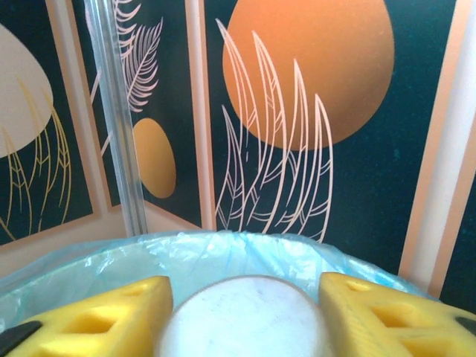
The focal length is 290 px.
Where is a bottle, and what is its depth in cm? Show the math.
Location: (245, 331)
Edge pixels: (172, 316), (322, 316)
Span in pixels = 322 - 172 = 150 px
Actual span: about 3.6 cm
Depth = focal length * actual span / span in pixels = 290 * 3.6 / 150 = 7.0 cm
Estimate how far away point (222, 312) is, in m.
0.070
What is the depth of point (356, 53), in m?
0.301
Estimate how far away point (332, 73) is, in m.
0.323
